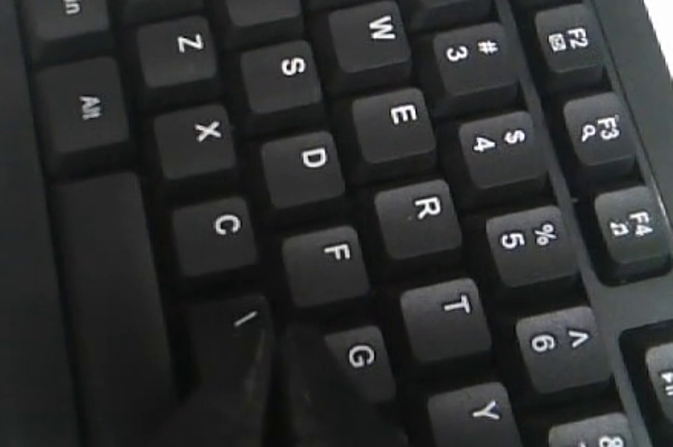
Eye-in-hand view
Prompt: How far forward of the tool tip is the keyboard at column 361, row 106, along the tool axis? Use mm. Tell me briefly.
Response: Roughly 43 mm ahead of the tips.

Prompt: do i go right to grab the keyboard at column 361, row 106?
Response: yes

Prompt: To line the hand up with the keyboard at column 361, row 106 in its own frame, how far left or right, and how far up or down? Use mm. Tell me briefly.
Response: Move 17 mm to the right and 41 mm up.

